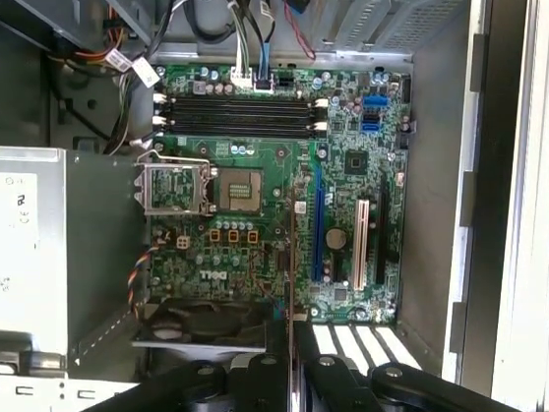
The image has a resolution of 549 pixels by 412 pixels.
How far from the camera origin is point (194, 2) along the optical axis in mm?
372

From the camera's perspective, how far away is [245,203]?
374mm

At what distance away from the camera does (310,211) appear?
377 millimetres

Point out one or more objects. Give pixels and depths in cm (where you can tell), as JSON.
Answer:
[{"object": "motherboard", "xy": [242, 239], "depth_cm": 37.8}, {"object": "power supply", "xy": [5, 239], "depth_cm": 23.4}, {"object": "ram", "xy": [292, 287]}]

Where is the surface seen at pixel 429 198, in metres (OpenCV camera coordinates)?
(0.128, -0.006, 0.324)

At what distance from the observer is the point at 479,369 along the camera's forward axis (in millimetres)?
228

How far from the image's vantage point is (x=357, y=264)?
1.211ft

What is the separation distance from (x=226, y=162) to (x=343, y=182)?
0.114m

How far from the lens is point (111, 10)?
0.346m

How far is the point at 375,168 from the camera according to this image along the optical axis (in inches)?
14.74

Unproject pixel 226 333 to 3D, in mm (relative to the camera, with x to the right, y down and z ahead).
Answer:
(-33, 88, 264)

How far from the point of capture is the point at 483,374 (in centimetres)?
22.8

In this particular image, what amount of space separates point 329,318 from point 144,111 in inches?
10.74

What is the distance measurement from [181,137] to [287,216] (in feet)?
0.418

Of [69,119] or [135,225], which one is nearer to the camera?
[135,225]

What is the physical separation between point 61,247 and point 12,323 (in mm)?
59

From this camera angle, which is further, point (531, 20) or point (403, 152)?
point (403, 152)

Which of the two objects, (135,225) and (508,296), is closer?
(508,296)
